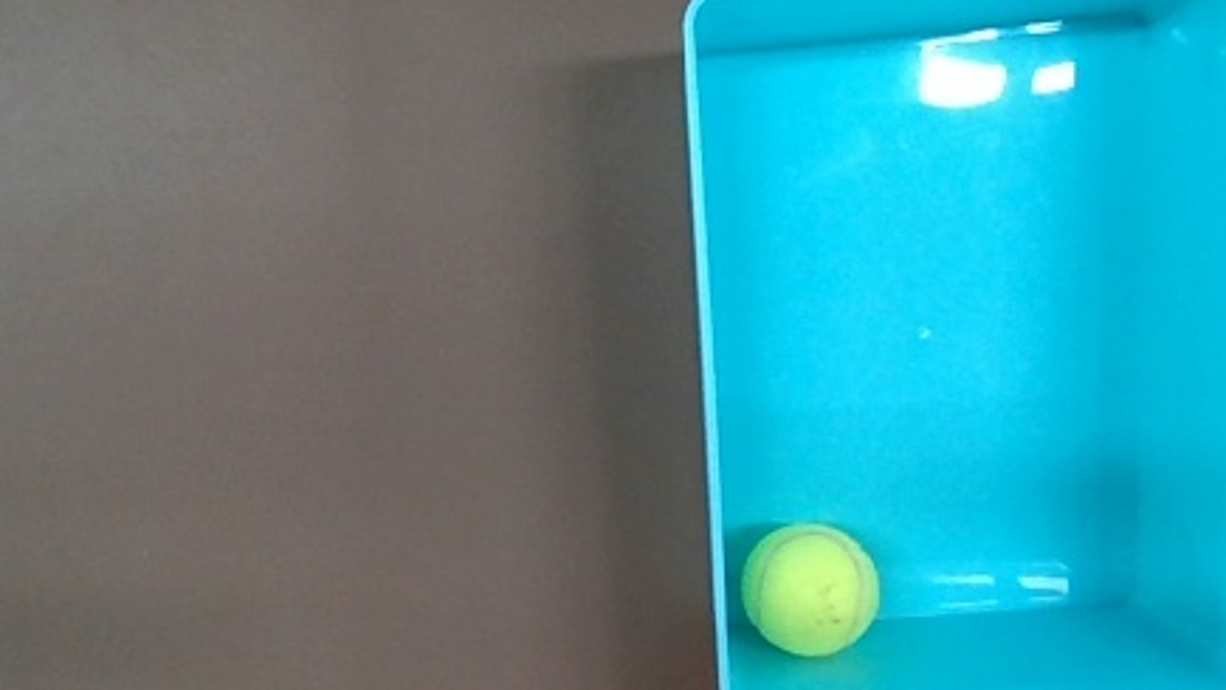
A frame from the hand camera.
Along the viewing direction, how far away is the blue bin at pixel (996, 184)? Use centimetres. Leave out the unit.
54.0

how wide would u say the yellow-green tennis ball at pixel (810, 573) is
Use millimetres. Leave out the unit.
65

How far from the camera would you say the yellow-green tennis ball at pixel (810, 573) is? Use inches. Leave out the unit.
20.8

